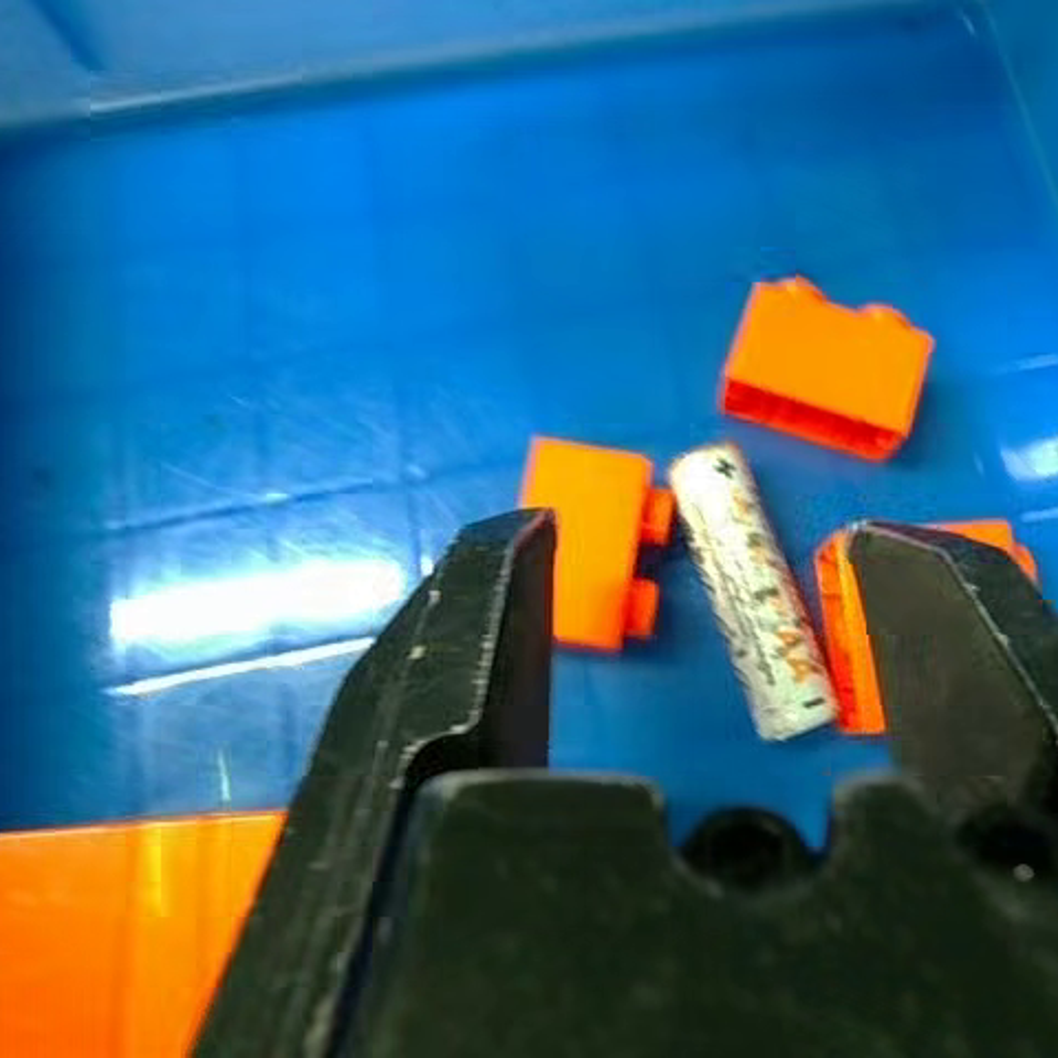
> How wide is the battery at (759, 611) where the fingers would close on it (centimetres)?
about 1.3 cm
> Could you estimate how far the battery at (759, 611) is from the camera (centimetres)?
about 13.1 cm
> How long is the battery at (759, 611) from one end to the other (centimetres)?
about 4.6 cm
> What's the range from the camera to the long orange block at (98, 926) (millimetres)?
about 98 mm
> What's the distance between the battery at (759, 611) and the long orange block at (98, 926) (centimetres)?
about 9.2 cm
